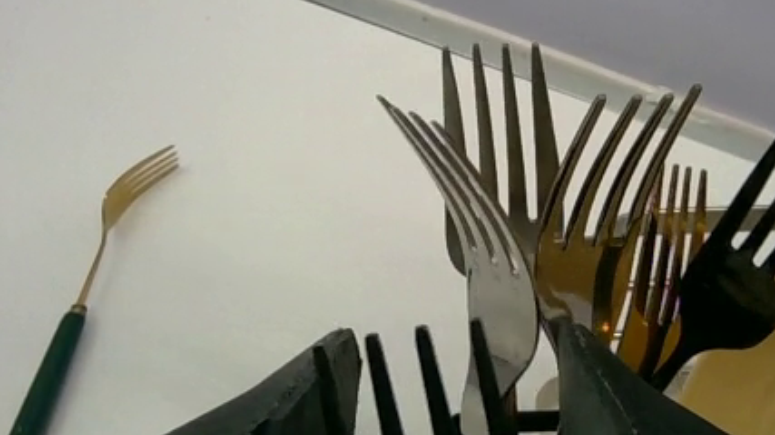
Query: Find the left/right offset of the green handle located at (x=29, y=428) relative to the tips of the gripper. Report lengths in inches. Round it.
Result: left by 8 inches
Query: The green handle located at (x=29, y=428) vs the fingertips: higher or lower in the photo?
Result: lower
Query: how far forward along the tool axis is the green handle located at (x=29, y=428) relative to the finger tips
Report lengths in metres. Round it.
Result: 0.06 metres
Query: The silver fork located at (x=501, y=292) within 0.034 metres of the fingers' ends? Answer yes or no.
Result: yes
